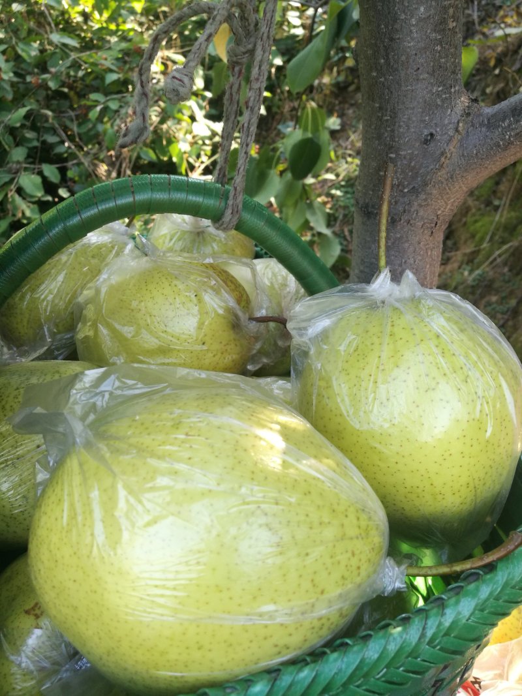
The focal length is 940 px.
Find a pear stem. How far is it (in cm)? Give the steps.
Position in the image: (384, 216)
Opposite edges: (380, 269), (388, 162)
Apparent size = sqrt((388 - 380)^2 + (269 - 162)^2) = 107 px
True size ≈ 4.3 cm
Distance from the camera = focal length * true size / apparent size = 940 * 4.3 / 107 = 37.8 cm
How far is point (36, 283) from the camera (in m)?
0.43
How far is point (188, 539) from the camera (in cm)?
28.3
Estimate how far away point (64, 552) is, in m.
0.29
